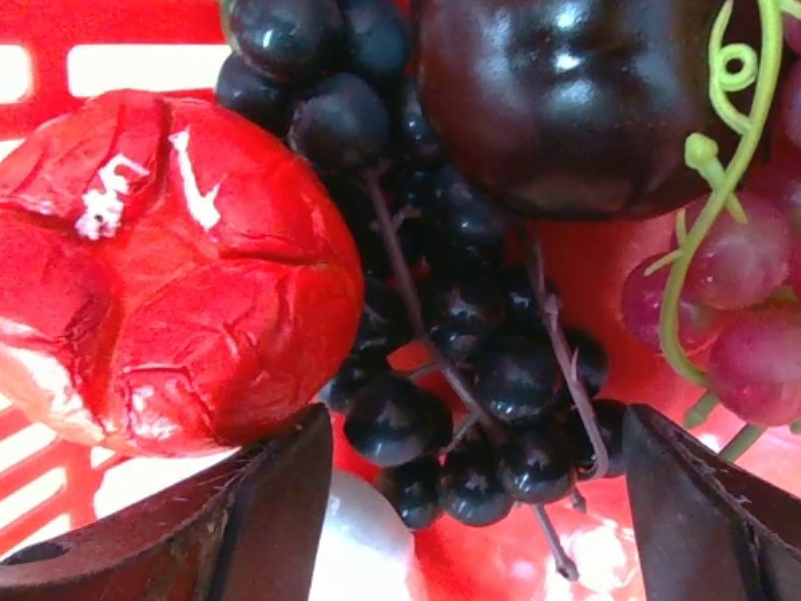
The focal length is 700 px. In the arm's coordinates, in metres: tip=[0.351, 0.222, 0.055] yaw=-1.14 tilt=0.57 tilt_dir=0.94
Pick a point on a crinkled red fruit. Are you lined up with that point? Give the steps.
Crinkled red fruit: at (153, 273)
Spot straight below the gripper: (478, 415)
Offset right in the picture ≈ -0.035 m
Offset up in the picture ≈ 0.042 m
Picture right, in the arm's axes = (cos(yaw), sin(yaw)) = (cos(-1.14), sin(-1.14)) = (0.418, -0.909)
Picture up, in the arm's axes = (-sin(yaw), cos(yaw)) = (0.909, 0.418)
Move = offset right × picture right + offset up × picture up = -0.035 × (0.418, -0.909) + 0.042 × (0.909, 0.418) = (0.024, 0.049) m
Target = tip + move = (0.351, 0.222) + (0.024, 0.049) = (0.375, 0.271) m
Distance to move = √(0.024² + 0.049²) = 0.055 m
Lined up (within 0.02 m)? 0.055 ≥ 0.02, so no
